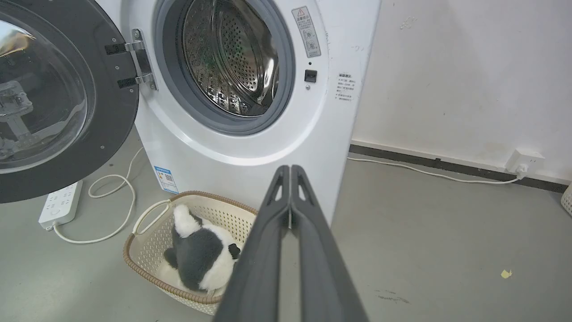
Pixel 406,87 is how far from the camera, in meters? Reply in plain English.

The distance from the camera to pixel 406,87 is 0.819 meters.

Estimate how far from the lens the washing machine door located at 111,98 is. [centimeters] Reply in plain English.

The distance from the camera to the washing machine door located at 111,98 is 48.3 centimeters.

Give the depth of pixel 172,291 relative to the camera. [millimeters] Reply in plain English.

The camera is separated from pixel 172,291 by 398 millimeters.

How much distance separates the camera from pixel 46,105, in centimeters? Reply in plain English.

Pixel 46,105 has a depth from the camera of 36.3 centimeters.

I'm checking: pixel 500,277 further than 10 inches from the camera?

Yes

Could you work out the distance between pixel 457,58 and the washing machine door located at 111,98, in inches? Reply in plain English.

Pixel 457,58 and the washing machine door located at 111,98 are 40.2 inches apart.

